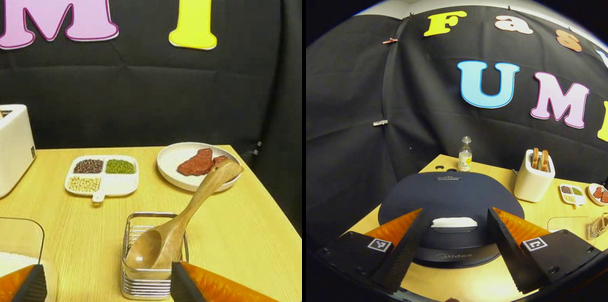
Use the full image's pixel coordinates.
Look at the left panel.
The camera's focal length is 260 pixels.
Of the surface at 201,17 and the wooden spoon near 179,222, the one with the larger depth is the surface at 201,17.
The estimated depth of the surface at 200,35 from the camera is 71.6 centimeters.
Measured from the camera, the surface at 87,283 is 30.8 centimeters away.
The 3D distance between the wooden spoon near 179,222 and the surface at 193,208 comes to 2.5 centimeters.
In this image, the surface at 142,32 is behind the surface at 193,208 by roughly 37.6 centimeters.
